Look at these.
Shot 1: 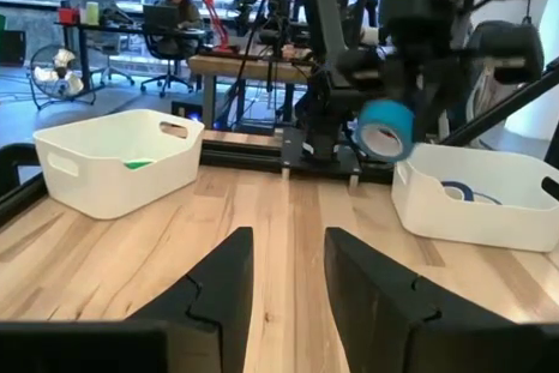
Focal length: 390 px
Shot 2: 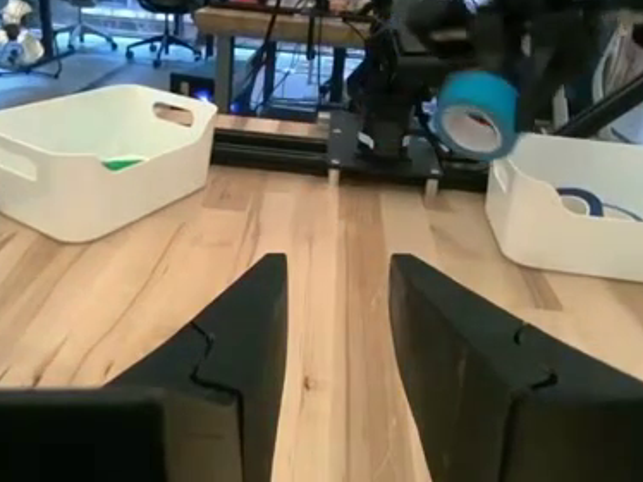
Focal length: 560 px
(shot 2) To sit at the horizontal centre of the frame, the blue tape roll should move left.
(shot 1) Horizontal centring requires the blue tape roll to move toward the left.
